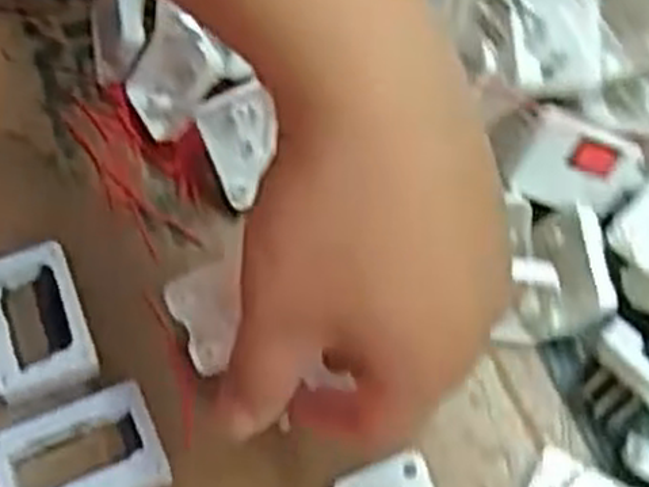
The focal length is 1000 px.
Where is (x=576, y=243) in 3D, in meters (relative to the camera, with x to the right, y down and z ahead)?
(0.106, 0.000, 0.426)

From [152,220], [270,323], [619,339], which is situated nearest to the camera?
[270,323]

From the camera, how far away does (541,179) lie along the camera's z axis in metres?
0.418

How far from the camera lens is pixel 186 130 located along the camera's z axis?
44.3cm

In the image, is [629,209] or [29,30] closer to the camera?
[629,209]

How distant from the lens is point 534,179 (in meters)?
0.419

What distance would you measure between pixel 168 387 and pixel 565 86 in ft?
0.658

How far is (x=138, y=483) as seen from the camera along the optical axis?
0.376 metres

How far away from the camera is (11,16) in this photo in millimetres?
485

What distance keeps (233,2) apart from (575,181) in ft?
0.647

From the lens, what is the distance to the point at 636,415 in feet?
1.348

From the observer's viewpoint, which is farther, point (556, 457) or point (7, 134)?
point (7, 134)

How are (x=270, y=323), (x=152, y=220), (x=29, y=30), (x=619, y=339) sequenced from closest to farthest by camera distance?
(x=270, y=323), (x=619, y=339), (x=152, y=220), (x=29, y=30)

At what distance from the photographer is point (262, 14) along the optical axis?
265 millimetres

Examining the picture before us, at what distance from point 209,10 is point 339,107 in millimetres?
59

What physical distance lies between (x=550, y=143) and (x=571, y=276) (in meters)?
0.058

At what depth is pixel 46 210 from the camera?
0.437 meters

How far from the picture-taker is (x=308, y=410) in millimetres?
344

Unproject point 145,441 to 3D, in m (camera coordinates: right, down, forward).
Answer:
(-0.068, 0.075, 0.384)

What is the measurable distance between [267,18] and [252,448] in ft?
0.633

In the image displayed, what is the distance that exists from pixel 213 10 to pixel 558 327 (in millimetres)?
214

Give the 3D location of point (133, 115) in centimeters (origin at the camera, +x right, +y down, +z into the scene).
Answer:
(-8.8, -5.8, 45.6)
